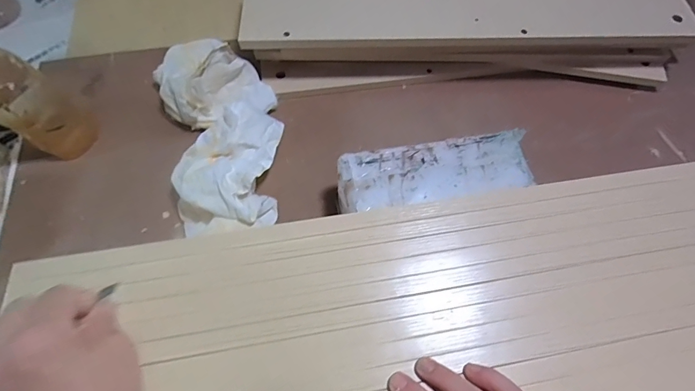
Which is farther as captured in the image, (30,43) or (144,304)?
(30,43)

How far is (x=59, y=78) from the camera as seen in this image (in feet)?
2.043

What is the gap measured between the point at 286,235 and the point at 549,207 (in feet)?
0.771

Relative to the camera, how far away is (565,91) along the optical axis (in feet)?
1.864

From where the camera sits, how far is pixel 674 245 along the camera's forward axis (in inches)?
12.82

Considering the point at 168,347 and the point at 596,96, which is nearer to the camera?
the point at 168,347

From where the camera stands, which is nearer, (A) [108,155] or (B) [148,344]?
(B) [148,344]

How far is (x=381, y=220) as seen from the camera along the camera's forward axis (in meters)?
0.340

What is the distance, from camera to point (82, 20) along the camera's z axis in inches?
26.59

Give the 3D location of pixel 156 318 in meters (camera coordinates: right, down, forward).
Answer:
(-0.138, 0.089, 0.306)

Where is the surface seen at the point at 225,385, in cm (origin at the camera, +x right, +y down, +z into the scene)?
(-8.4, 13.3, 29.2)

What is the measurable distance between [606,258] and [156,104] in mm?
596

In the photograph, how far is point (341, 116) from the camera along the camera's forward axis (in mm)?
587

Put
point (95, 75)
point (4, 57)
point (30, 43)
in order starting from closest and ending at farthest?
point (4, 57) → point (95, 75) → point (30, 43)

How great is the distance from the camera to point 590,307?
0.305 metres

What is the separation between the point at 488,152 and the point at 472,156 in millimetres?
21

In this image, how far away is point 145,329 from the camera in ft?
0.989

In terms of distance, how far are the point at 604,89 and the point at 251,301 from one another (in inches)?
24.12

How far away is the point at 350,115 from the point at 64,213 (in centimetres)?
39.5

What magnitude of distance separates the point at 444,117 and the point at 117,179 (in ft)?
1.527

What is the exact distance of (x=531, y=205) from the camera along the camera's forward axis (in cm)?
34.6

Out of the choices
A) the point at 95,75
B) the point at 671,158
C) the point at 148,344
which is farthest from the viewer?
the point at 95,75

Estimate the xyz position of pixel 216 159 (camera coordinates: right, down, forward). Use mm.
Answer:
(-159, -46, 499)
